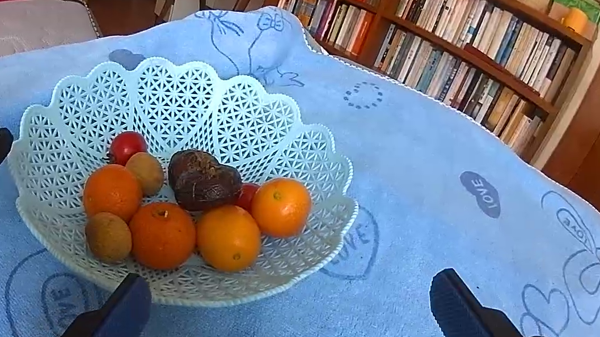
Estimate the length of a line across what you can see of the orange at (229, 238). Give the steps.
Actual size ~ 3.6 cm
Opposite edges: (197, 238), (260, 238)
Size in pixels = 260 - 197 = 63 px
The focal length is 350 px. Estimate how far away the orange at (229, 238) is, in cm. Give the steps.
Depth = focal length * actual size / size in pixels = 350 * 3.6 / 63 = 20.0 cm
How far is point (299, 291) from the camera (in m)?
0.207
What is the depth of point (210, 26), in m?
0.356
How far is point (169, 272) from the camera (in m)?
0.182
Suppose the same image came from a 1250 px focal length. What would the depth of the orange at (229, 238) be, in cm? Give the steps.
Depth = focal length * actual size / size in pixels = 1250 * 3.6 / 63 = 71.4 cm
